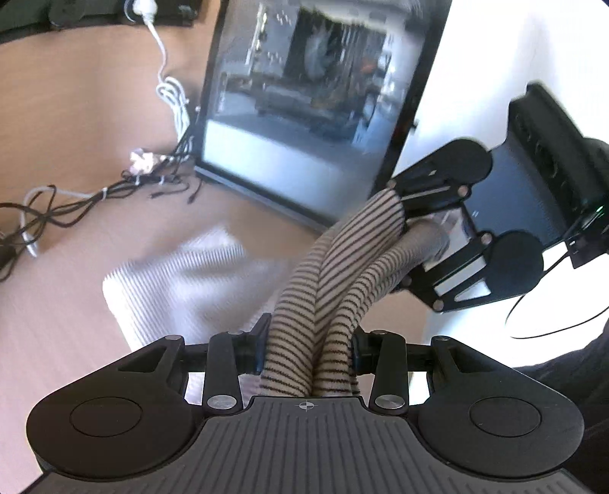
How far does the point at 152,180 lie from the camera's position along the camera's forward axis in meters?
0.42

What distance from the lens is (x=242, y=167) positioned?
0.47 meters

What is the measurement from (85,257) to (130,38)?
1.052ft

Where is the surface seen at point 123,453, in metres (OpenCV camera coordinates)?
(-0.036, 0.040, 0.037)

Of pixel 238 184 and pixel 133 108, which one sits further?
pixel 238 184

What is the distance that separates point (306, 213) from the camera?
1.461ft

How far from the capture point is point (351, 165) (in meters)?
0.39

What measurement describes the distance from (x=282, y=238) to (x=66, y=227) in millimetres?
329

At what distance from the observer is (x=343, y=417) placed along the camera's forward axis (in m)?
0.06

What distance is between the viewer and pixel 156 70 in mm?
338

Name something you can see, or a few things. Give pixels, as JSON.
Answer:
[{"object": "wooden table", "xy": [69, 114]}, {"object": "white cable", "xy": [171, 91]}]

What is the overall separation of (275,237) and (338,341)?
0.32m

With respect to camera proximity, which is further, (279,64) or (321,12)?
(279,64)

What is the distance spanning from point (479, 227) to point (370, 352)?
0.13 meters

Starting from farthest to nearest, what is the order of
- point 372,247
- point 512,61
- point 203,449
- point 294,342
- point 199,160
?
point 199,160 → point 512,61 → point 372,247 → point 294,342 → point 203,449

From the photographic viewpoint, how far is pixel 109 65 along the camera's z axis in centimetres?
26.3

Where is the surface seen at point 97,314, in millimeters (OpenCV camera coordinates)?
(-217, 65, 234)

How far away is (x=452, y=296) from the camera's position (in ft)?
0.60
